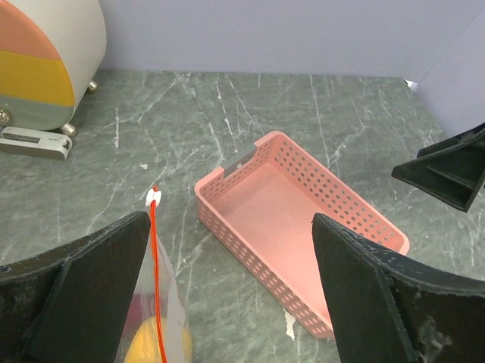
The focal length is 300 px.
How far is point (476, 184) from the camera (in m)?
0.268
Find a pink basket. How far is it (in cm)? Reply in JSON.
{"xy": [260, 200], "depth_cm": 54.6}
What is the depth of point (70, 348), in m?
0.089
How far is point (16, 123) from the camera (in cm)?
48.6
